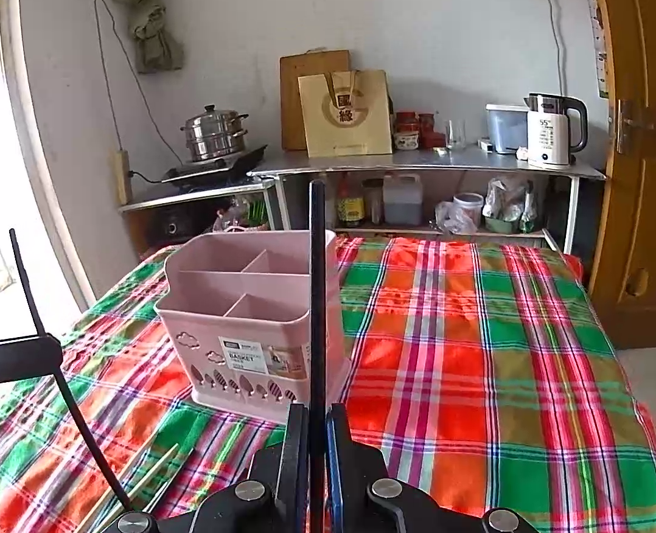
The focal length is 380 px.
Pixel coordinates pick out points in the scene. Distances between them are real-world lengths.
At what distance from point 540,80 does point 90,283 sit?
6.672 feet

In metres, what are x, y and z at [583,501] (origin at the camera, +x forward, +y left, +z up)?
(0.184, -0.190, -0.159)

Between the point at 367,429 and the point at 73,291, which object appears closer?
the point at 367,429

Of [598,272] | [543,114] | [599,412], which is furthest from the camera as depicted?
[598,272]

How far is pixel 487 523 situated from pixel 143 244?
1.76 m

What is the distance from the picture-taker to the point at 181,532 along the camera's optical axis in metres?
0.06

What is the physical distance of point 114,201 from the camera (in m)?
1.40

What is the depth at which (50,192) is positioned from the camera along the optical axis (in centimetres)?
113.1

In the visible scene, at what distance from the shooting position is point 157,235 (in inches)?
63.43

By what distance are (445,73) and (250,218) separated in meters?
0.99

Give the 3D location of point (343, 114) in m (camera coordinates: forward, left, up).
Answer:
(1.285, -0.059, 0.555)

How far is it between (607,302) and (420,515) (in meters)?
1.51

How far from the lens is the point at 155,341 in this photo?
44.2 cm

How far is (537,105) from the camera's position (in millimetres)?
965

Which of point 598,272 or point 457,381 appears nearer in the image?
point 457,381

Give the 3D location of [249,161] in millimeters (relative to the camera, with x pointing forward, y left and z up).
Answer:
(1459, 312, 432)

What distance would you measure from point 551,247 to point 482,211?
12.47 inches

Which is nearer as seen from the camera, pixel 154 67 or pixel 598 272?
pixel 598 272

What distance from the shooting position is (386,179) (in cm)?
149.1

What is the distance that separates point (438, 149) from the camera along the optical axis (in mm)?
1297

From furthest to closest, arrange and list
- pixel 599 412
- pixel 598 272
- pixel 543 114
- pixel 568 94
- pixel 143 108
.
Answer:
pixel 143 108 → pixel 568 94 → pixel 598 272 → pixel 543 114 → pixel 599 412

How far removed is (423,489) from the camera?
22.9 centimetres

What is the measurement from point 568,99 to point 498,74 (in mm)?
472
